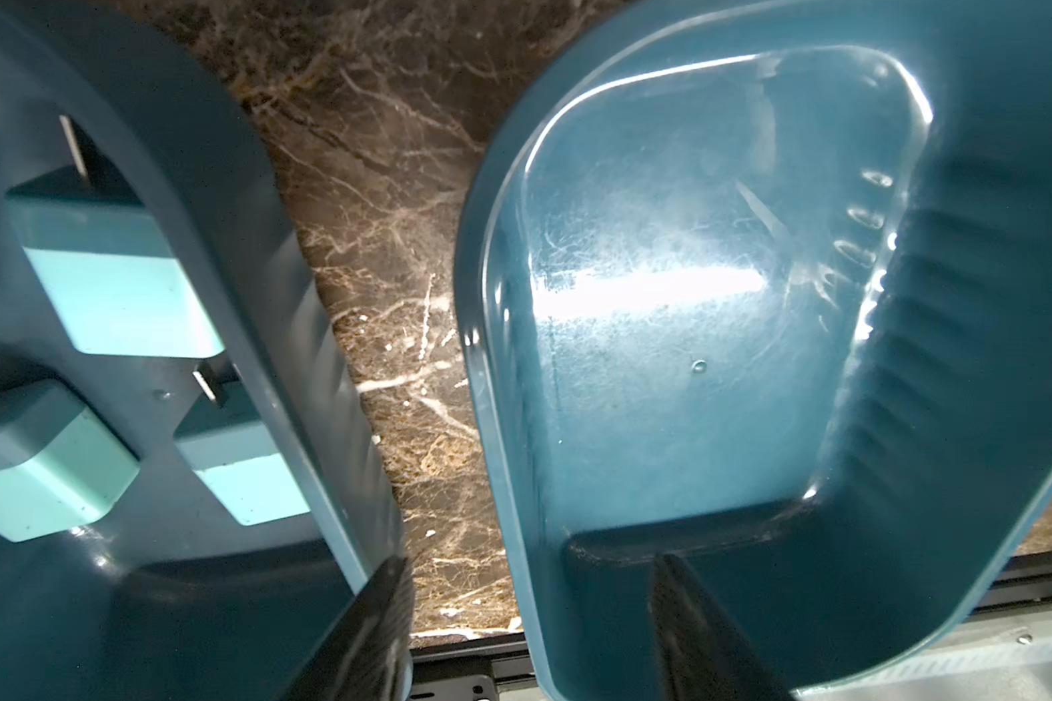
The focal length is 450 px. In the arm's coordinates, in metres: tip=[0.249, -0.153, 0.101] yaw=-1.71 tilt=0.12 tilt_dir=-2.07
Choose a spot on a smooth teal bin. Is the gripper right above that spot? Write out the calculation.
Smooth teal bin: pixel (818, 252)
Where the gripper would land: (519, 493)
Error right in the picture ~ 0.116 m
Error up in the picture ~ 0.031 m
Picture right, in the arm's axes = (cos(yaw), sin(yaw)) = (cos(-1.71), sin(-1.71)) = (-0.139, -0.990)
Picture up, in the arm's axes = (-sin(yaw), cos(yaw)) = (0.990, -0.139)
Move = error right * picture right + error up * picture up = 0.116 * (-0.139, -0.990) + 0.031 * (0.990, -0.139) = (0.015, -0.119) m
Goal = tip + move = (0.249, -0.153) + (0.015, -0.119) = (0.264, -0.272) m
Distance to move = sqrt(0.015**2 + (-0.119)**2) = 0.120 m
Lined up (within 0.02 m)? 0.120 >= 0.02, so no
